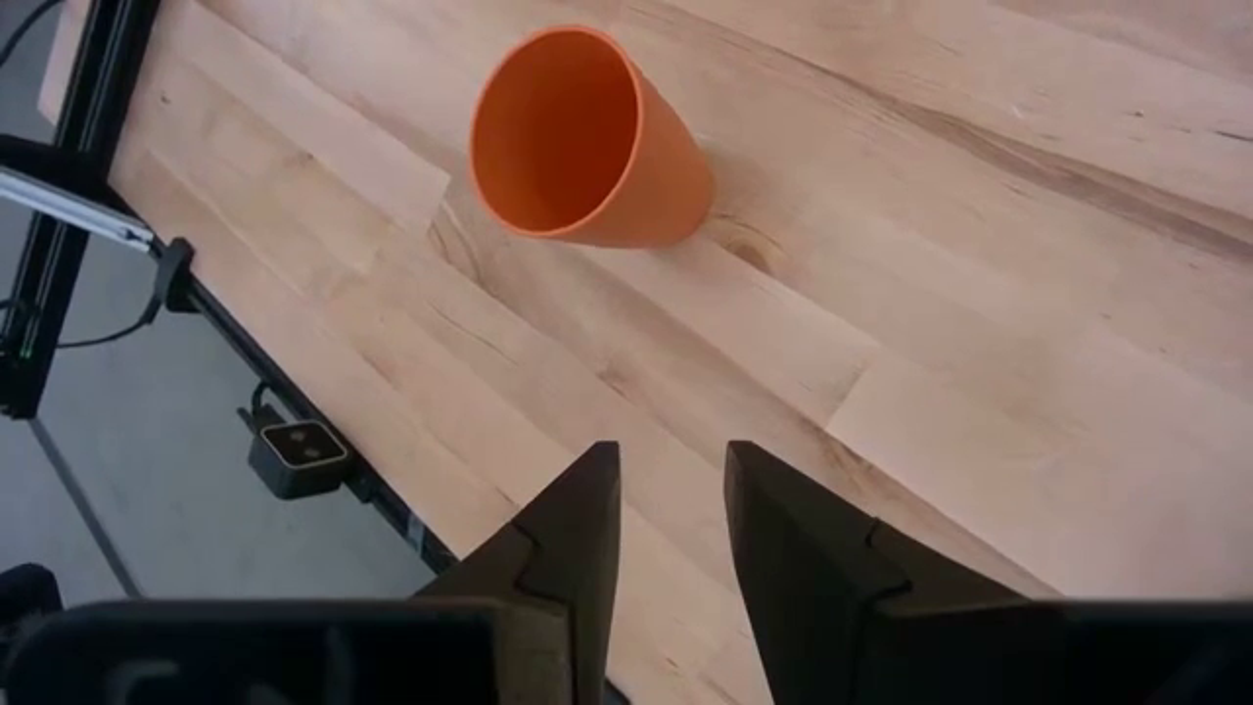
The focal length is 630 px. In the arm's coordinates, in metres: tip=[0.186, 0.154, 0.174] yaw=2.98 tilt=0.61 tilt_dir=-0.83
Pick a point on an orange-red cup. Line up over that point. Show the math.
Orange-red cup: pixel (590, 169)
Where the gripper would land: (854, 400)
Error right in the picture ≈ -0.119 m
Error up in the picture ≈ 0.111 m
Picture right, in the arm's axes = (cos(yaw), sin(yaw)) = (cos(2.98), sin(2.98)) = (-0.987, 0.161)
Picture up, in the arm's axes = (-sin(yaw), cos(yaw)) = (-0.161, -0.987)
Move = error right * picture right + error up * picture up = -0.119 * (-0.987, 0.161) + 0.111 * (-0.161, -0.987) = (0.100, -0.129) m
Target = tip + move = (0.186, 0.154) + (0.100, -0.129) = (0.286, 0.025) m
Length of the move = sqrt(0.100^2 + (-0.129)^2) = 0.163 m
Already lined up (within 0.02 m)? 0.163 >= 0.02, so no
